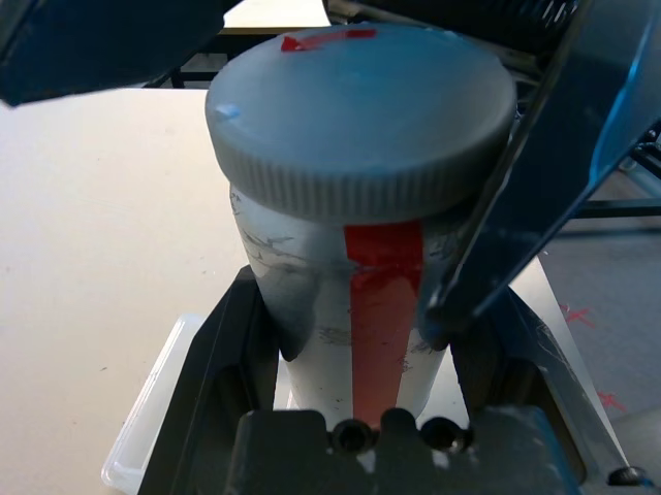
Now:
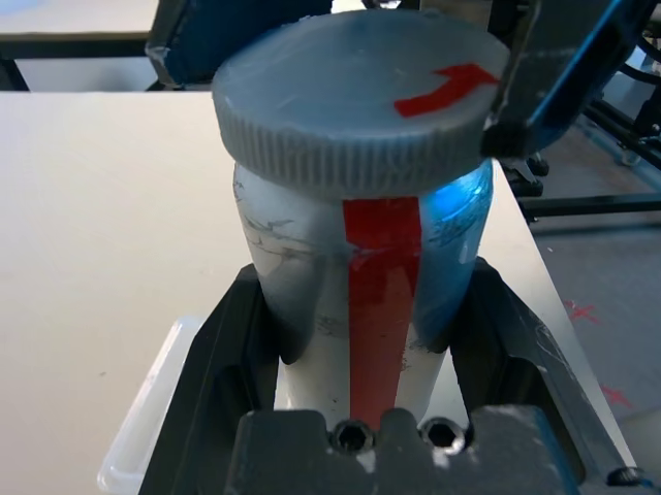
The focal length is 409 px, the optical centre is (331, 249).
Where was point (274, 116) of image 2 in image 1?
moved
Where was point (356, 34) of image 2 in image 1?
moved
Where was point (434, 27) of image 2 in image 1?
moved
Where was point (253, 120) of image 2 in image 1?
moved
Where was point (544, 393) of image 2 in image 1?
on the gripper
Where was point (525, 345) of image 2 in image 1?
on the gripper
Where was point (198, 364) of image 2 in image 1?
on the gripper
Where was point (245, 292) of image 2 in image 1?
on the gripper
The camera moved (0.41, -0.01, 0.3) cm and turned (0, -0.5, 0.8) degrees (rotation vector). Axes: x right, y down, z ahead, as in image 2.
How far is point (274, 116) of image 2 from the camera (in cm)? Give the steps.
Match in image 1: it moved, so can't triangulate
Depth by eye ≈ 6.2 cm
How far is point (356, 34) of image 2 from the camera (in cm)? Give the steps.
Match in image 1: it moved, so can't triangulate
Depth by eye ≈ 7.8 cm
